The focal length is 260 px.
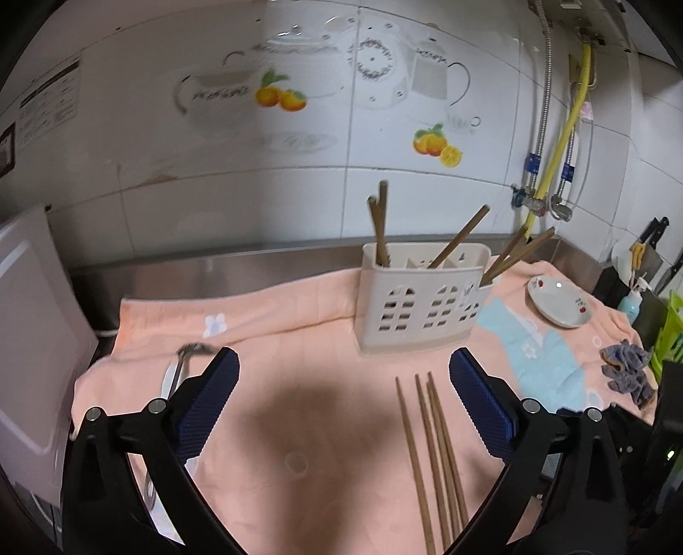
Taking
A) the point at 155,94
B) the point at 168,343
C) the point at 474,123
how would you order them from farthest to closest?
1. the point at 474,123
2. the point at 168,343
3. the point at 155,94

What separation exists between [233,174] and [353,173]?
165 millimetres

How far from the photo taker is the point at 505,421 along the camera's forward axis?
60mm

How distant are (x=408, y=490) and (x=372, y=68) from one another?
0.498 metres

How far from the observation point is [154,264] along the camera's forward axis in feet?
0.988

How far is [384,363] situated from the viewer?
340mm

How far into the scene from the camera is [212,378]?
3.22 inches

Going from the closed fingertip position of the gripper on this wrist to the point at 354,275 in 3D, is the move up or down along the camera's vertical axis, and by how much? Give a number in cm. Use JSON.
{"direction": "up", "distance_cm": 3.6}

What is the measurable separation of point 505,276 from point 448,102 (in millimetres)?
390

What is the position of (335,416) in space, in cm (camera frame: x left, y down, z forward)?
(1.0, 15.8, 26.7)

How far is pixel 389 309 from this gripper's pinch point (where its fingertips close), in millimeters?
187

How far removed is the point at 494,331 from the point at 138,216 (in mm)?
602

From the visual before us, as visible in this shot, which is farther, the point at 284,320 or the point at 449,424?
the point at 284,320

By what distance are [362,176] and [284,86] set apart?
167mm

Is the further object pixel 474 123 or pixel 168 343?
pixel 474 123

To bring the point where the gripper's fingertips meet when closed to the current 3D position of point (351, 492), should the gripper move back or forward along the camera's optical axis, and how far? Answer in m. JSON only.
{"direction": "forward", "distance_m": 0.061}

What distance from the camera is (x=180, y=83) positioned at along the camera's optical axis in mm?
211

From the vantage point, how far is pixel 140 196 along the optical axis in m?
0.269

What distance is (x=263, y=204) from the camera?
0.338m

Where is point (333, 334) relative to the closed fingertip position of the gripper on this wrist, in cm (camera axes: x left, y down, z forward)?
(1.6, 5.1, 24.9)

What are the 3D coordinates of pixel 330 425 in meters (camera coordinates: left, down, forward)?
(0.015, 0.165, 0.257)

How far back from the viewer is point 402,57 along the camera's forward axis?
0.268 meters

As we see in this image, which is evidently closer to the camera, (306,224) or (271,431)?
(271,431)

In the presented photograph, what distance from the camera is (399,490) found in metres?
0.193

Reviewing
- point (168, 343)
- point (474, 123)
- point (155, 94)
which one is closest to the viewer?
point (155, 94)

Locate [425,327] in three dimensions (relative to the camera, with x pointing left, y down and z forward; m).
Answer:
(-0.110, 0.069, 0.338)

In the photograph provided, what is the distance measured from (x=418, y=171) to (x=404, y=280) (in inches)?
7.73
